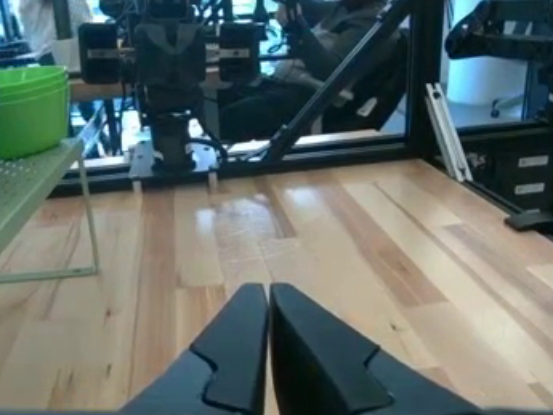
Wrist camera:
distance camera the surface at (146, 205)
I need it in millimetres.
Approximately 671 millimetres.
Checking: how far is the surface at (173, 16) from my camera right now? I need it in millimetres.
Approximately 558 millimetres.
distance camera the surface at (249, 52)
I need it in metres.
It's about 0.573 metres away.
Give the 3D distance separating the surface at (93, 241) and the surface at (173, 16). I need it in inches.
Just about 10.1 inches.
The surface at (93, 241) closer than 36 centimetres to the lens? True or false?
False
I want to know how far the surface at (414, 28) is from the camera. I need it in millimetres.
About 724 millimetres.
